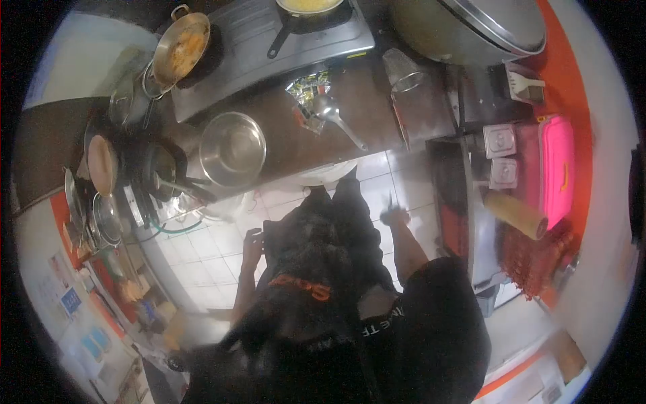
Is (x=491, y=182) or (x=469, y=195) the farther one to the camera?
(x=469, y=195)

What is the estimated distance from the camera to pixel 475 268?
2.506 ft

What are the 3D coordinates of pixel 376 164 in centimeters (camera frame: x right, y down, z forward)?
(31.0, -20.9, 131.1)

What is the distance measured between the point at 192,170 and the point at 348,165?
673mm

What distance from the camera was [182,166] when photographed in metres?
0.694

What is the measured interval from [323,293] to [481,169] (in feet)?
2.502

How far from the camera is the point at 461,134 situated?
625 millimetres

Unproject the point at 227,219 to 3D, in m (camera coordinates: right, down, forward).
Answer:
(-0.549, 0.121, 1.029)

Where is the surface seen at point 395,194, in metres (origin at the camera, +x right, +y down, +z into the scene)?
(0.448, -0.015, 1.344)

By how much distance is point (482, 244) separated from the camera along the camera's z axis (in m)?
0.733

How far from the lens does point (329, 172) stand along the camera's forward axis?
2.980 feet

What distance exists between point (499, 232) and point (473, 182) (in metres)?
0.282

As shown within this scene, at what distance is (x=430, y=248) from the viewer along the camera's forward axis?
1.357 meters

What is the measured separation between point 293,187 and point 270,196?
7.02 inches

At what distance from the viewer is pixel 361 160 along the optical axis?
4.296 ft

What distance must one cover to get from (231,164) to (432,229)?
4.252ft

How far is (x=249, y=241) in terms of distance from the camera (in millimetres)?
582

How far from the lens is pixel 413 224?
1.413 metres

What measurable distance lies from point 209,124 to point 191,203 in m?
0.356
